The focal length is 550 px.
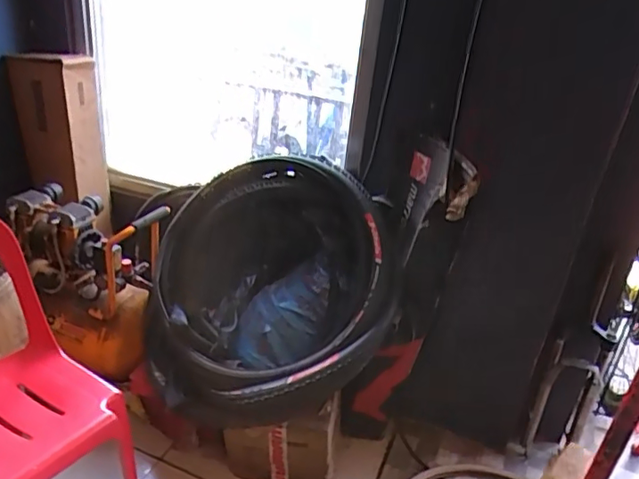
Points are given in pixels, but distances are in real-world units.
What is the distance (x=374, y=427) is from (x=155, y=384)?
25.67 inches

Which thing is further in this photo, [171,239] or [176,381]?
[171,239]

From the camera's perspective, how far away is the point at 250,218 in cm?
159.0

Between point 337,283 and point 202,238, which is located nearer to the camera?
point 337,283

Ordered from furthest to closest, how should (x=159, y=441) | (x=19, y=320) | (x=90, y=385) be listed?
(x=159, y=441)
(x=19, y=320)
(x=90, y=385)

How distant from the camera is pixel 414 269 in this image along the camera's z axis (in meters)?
1.44

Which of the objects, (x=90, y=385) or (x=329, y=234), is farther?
(x=329, y=234)

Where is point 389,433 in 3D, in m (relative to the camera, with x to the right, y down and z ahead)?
(0.212, 0.585, 1.661)

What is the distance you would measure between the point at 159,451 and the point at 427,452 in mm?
788

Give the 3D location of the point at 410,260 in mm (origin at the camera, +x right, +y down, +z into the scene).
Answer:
(238, 55, 1443)

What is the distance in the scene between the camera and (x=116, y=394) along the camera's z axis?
120.7 centimetres

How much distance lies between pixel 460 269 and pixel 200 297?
77.3 centimetres

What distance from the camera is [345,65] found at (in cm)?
208.1

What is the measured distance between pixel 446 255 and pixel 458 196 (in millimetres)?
190

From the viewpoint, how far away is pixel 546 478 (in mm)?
1502

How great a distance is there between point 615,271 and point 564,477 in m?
0.57

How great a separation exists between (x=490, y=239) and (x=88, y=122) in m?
1.27

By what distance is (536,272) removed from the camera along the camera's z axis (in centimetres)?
143.3

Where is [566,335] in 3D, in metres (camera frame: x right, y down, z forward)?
(0.673, 0.261, 1.501)

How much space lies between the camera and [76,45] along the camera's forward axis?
1657 millimetres

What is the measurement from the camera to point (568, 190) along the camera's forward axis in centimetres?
124.7

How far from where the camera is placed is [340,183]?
1.45 m

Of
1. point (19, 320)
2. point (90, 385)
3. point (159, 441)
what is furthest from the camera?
point (159, 441)
